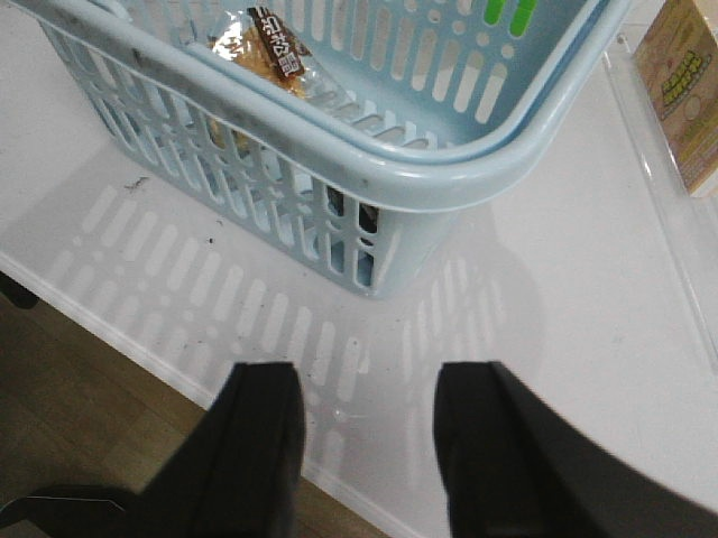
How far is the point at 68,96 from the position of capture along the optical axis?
1.465 feet

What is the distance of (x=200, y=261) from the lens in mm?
384

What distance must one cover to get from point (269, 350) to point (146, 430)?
817 mm

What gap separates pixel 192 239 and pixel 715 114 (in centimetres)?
38.3

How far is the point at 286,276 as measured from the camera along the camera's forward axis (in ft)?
1.257

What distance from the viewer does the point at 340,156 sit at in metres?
0.202

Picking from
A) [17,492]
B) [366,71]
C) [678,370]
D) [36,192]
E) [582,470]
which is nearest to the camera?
[582,470]

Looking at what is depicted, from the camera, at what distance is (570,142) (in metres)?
0.458

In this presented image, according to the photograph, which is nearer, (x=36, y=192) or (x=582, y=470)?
(x=582, y=470)

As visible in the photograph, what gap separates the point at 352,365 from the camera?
357 mm

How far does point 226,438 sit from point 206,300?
0.295 metres

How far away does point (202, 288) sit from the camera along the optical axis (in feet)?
1.230

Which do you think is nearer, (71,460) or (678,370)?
(678,370)

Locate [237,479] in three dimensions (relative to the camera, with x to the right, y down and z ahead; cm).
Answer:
(-1.7, 3.2, 7.9)

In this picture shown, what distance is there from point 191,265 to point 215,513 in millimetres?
325

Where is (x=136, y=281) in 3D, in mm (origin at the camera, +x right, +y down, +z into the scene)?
(-148, 17, 374)

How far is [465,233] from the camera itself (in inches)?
16.12

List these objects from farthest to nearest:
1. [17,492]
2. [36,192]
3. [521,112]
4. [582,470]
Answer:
[17,492], [36,192], [521,112], [582,470]

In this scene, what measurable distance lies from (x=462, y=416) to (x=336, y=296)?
0.939ft

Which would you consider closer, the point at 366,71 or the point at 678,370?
the point at 678,370

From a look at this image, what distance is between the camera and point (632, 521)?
0.210 feet

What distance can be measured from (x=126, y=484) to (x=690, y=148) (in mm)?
1014

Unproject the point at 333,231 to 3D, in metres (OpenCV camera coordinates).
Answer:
(-0.012, -0.014, 0.305)
